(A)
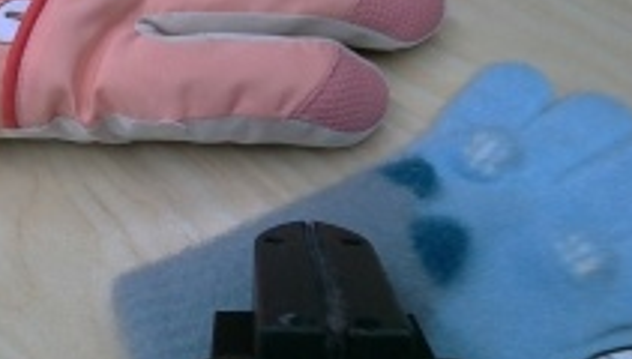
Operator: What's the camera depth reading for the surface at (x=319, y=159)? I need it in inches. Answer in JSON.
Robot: {"value_in": 6.3}
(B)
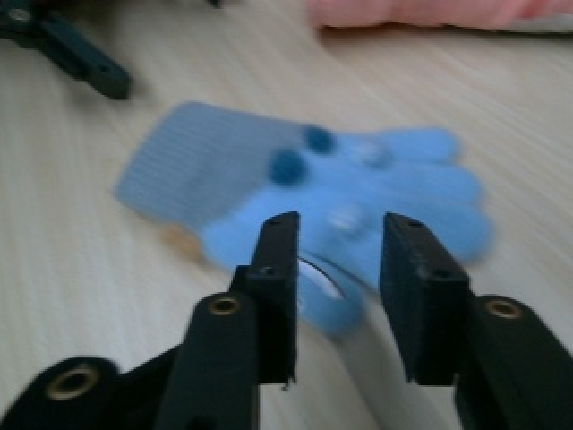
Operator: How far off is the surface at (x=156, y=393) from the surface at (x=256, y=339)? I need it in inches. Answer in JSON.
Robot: {"value_in": 0.7}
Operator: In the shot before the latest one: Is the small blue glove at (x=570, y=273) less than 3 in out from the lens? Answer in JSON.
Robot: {"value": false}
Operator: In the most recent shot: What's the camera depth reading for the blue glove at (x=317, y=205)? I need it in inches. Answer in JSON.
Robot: {"value_in": 5.4}
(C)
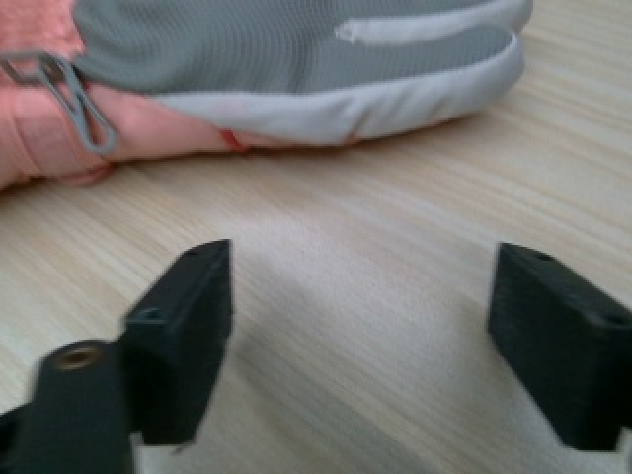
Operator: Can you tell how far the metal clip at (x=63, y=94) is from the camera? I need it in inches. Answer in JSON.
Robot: {"value_in": 4.5}
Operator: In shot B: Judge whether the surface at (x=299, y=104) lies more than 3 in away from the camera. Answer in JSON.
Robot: {"value": true}
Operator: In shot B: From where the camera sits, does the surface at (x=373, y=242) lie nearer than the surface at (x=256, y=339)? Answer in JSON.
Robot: {"value": false}
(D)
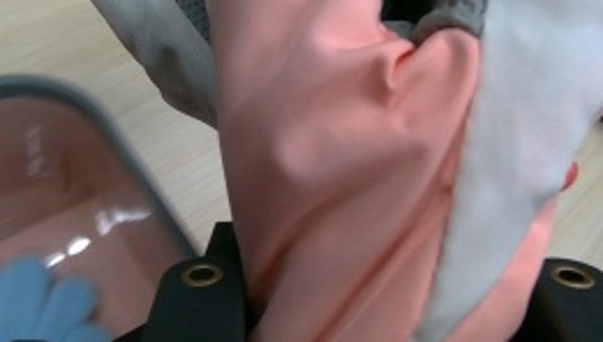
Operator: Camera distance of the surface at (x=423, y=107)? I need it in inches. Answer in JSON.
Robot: {"value_in": 2.5}
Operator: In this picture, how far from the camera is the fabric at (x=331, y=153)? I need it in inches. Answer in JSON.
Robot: {"value_in": 2.6}
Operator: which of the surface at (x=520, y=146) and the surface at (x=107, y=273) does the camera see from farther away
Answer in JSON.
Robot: {"value": "surface at (x=107, y=273)"}
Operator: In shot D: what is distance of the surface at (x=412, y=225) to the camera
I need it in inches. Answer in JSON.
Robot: {"value_in": 2.6}
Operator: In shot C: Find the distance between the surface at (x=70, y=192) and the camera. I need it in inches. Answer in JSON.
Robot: {"value_in": 5.4}
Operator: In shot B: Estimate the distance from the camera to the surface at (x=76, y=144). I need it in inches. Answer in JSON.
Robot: {"value_in": 7.4}
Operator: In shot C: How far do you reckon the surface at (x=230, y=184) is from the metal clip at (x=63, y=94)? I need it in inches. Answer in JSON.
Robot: {"value_in": 2.0}
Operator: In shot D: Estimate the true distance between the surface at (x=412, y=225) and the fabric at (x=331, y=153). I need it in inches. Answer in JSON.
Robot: {"value_in": 0.6}
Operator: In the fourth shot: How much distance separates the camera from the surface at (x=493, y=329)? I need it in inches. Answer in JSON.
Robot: {"value_in": 2.7}
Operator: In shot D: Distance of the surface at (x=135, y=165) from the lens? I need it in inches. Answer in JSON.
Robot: {"value_in": 8.3}
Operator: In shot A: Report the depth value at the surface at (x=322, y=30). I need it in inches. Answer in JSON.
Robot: {"value_in": 6.2}
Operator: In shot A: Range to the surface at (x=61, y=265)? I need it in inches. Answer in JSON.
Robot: {"value_in": 5.5}
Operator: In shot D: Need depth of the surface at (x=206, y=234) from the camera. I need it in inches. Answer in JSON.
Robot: {"value_in": 11.5}
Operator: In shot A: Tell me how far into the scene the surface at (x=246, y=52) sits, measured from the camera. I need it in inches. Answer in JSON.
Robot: {"value_in": 5.6}
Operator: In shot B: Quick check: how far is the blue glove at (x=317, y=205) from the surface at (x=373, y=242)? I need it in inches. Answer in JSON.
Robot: {"value_in": 0.9}
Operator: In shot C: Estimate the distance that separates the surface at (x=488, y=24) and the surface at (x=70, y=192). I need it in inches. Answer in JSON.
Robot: {"value_in": 5.5}
